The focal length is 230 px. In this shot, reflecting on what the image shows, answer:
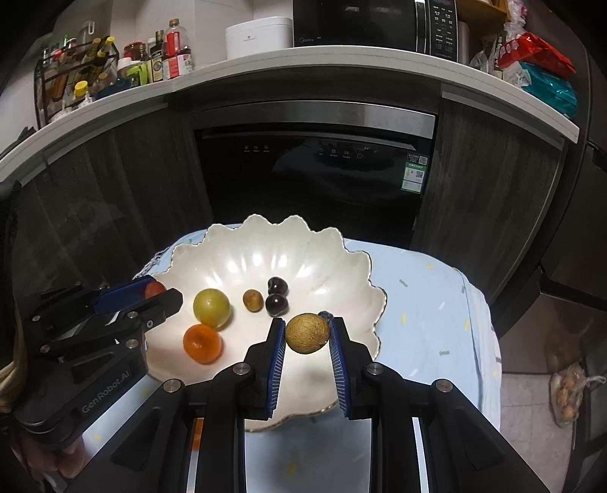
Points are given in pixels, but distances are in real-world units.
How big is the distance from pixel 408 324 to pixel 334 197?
34.9cm

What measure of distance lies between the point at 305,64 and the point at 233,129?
0.245 metres

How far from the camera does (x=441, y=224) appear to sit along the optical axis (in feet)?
1.520

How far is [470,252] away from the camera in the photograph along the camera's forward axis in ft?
1.557

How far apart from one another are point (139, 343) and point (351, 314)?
0.723 ft

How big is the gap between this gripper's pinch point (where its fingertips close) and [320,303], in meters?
0.169

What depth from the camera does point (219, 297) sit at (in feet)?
0.835

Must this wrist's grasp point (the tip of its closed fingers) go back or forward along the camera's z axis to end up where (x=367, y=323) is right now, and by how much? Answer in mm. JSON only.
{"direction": "forward", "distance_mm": 97}

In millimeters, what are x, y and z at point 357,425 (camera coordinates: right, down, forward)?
(50, 164, 187)

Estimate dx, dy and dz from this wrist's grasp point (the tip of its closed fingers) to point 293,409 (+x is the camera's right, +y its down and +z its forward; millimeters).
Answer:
(-13, 89, 41)

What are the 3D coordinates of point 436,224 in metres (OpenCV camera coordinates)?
(0.296, -0.085, 0.470)

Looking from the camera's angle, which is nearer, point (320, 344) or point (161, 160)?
point (320, 344)

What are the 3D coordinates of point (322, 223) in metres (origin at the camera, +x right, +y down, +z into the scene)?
(0.039, -0.098, 0.585)

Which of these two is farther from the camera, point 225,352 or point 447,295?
point 447,295

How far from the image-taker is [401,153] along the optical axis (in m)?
0.396

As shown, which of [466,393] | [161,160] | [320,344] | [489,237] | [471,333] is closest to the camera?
[320,344]

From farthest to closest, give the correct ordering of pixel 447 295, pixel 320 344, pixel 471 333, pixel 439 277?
pixel 439 277 > pixel 447 295 > pixel 471 333 > pixel 320 344

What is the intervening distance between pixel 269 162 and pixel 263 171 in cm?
3.1

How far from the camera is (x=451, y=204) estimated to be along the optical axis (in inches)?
16.70

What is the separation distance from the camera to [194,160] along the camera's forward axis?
567mm

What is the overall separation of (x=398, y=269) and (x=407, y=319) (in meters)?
0.090

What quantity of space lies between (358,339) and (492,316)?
0.593m

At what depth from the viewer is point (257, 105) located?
415 millimetres

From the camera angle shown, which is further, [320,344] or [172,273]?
[172,273]

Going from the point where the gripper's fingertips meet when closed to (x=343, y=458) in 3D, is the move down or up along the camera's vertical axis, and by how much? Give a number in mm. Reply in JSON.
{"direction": "down", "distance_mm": 152}

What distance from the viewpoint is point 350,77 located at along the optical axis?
12.74 inches

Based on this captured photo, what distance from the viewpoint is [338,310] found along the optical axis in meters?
0.280
